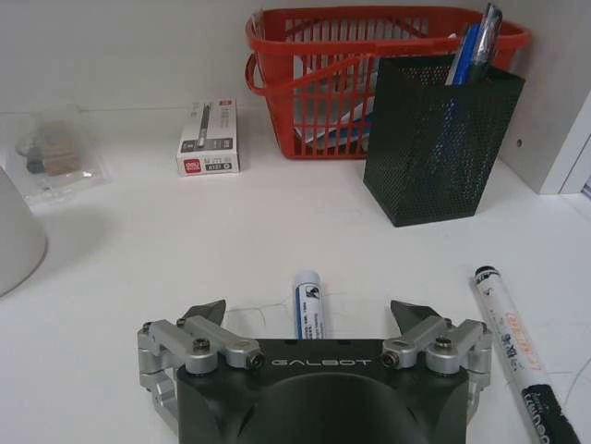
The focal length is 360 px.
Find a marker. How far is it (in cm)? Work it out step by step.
Location: (512, 333)
Opposite edges: (508, 365), (536, 352)
Apparent size = sqrt((536 - 508)**2 + (365 - 352)**2) = 31 px
True size ~ 1.5 cm
Distance from the camera = focal length * true size / apparent size = 360 * 1.5 / 31 = 17.4 cm
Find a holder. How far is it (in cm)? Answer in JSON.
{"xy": [440, 138], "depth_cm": 24.2}
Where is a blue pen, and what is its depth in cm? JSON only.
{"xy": [464, 55], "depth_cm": 25.9}
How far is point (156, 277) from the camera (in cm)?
24.7
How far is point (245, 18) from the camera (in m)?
0.43
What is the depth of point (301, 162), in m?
0.37
